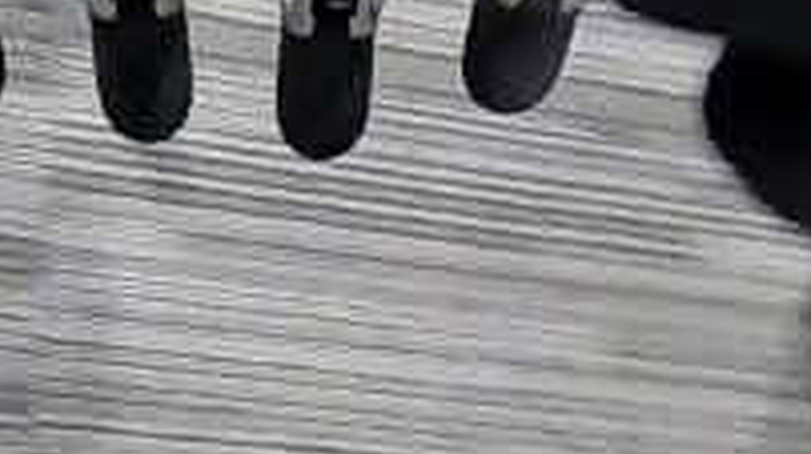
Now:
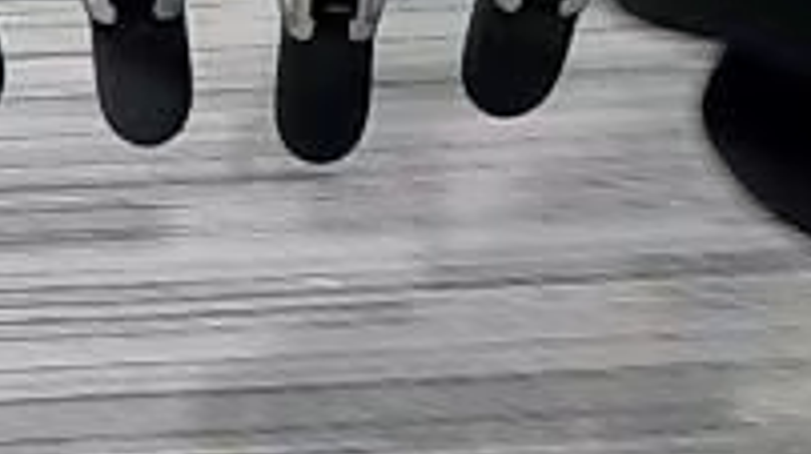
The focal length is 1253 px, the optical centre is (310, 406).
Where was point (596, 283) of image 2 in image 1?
hidden
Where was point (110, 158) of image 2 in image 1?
out of view
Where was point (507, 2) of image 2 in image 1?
on the gripper
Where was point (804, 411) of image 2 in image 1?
out of view
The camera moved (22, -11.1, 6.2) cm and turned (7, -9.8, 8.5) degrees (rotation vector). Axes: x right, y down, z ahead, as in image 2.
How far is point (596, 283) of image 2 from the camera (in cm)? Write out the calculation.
In image 1: hidden, so can't triangulate
Depth by eye ≈ 58.2 cm
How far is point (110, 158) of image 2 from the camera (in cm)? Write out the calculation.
In image 1: out of view, so can't triangulate
Depth by eye ≈ 59.4 cm
